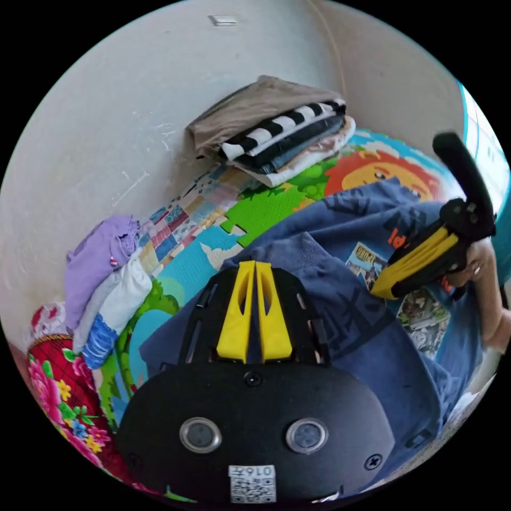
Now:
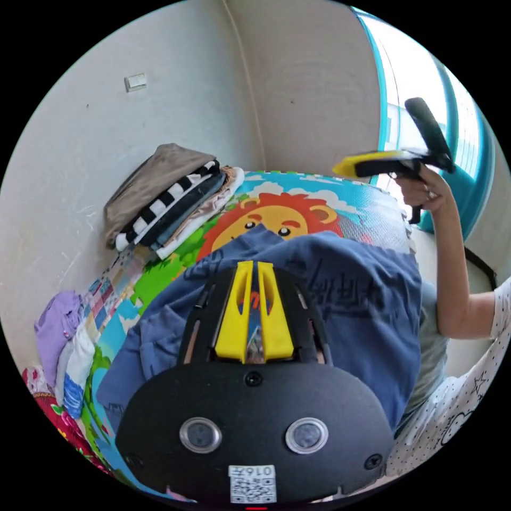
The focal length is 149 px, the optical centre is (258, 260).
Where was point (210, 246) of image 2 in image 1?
[339, 184]
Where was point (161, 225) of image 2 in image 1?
[283, 145]
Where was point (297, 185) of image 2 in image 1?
[410, 155]
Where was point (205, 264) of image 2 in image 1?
[347, 198]
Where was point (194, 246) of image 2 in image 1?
[314, 180]
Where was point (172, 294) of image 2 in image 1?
[307, 222]
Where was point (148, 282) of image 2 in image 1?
[251, 209]
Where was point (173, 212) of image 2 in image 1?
[298, 135]
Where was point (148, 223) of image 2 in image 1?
[272, 136]
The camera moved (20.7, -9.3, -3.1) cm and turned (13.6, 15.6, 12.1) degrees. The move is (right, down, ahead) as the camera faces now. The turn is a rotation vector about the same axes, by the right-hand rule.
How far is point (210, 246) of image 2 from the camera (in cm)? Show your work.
Match in image 1: (339, 184)
Lens distortion: too large to triangulate
Depth by eye ≈ 41.7 cm
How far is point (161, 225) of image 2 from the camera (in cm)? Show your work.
Match in image 1: (283, 145)
Lens distortion: too large to triangulate
Depth by eye ≈ 38.1 cm
